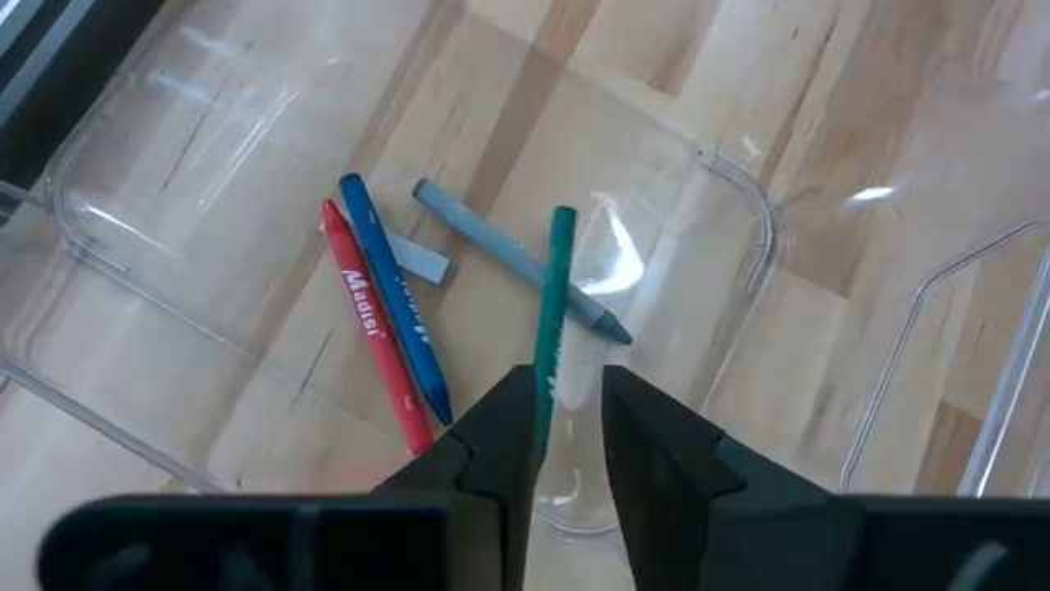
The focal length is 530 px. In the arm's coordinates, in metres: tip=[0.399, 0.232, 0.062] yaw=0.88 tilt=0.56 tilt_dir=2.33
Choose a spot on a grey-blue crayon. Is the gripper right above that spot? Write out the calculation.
Grey-blue crayon: pixel (491, 248)
Going straight down, the gripper lands at: (544, 400)
Offset right in the picture ≈ -0.019 m
Offset up in the picture ≈ 0.051 m
Picture right, in the arm's axes = (cos(yaw), sin(yaw)) = (cos(0.88), sin(0.88)) = (0.637, 0.771)
Picture up, in the arm's axes = (-sin(yaw), cos(yaw)) = (-0.771, 0.637)
Move = offset right * picture right + offset up * picture up = -0.019 * (0.637, 0.771) + 0.051 * (-0.771, 0.637) = (-0.051, 0.018) m
Goal = tip + move = (0.399, 0.232) + (-0.051, 0.018) = (0.348, 0.250) m
Distance to move = sqrt((-0.051)^2 + 0.018^2) = 0.054 m
Lined up (within 0.02 m)? 0.054 >= 0.02, so no
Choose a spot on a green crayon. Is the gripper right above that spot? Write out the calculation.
Green crayon: pixel (555, 312)
Going straight down, the gripper lands at: (544, 400)
Offset right in the picture ≈ 0.002 m
Offset up in the picture ≈ 0.028 m
Picture right, in the arm's axes = (cos(yaw), sin(yaw)) = (cos(0.88), sin(0.88)) = (0.637, 0.771)
Picture up, in the arm's axes = (-sin(yaw), cos(yaw)) = (-0.771, 0.637)
Move = offset right * picture right + offset up * picture up = 0.002 * (0.637, 0.771) + 0.028 * (-0.771, 0.637) = (-0.020, 0.019) m
Goal = tip + move = (0.399, 0.232) + (-0.020, 0.019) = (0.379, 0.251) m
Distance to move = sqrt((-0.020)^2 + 0.019^2) = 0.028 m
Lined up (within 0.02 m)? 0.028 >= 0.02, so no
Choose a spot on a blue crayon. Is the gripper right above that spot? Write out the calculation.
Blue crayon: pixel (394, 304)
Going straight down, the gripper lands at: (544, 400)
Offset right in the picture ≈ -0.050 m
Offset up in the picture ≈ 0.030 m
Picture right, in the arm's axes = (cos(yaw), sin(yaw)) = (cos(0.88), sin(0.88)) = (0.637, 0.771)
Picture up, in the arm's axes = (-sin(yaw), cos(yaw)) = (-0.771, 0.637)
Move = offset right * picture right + offset up * picture up = -0.050 * (0.637, 0.771) + 0.030 * (-0.771, 0.637) = (-0.055, -0.019) m
Goal = tip + move = (0.399, 0.232) + (-0.055, -0.019) = (0.344, 0.213) m
Distance to move = sqrt((-0.055)^2 + (-0.019)^2) = 0.058 m
Lined up (within 0.02 m)? 0.058 >= 0.02, so no
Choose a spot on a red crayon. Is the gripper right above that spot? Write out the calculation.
Red crayon: pixel (376, 335)
Going straight down, the gripper lands at: (544, 400)
Offset right in the picture ≈ -0.055 m
Offset up in the picture ≈ 0.021 m
Picture right, in the arm's axes = (cos(yaw), sin(yaw)) = (cos(0.88), sin(0.88)) = (0.637, 0.771)
Picture up, in the arm's axes = (-sin(yaw), cos(yaw)) = (-0.771, 0.637)
Move = offset right * picture right + offset up * picture up = -0.055 * (0.637, 0.771) + 0.021 * (-0.771, 0.637) = (-0.051, -0.029) m
Goal = tip + move = (0.399, 0.232) + (-0.051, -0.029) = (0.348, 0.203) m
Distance to move = sqrt((-0.051)^2 + (-0.029)^2) = 0.059 m
Lined up (within 0.02 m)? 0.059 >= 0.02, so no
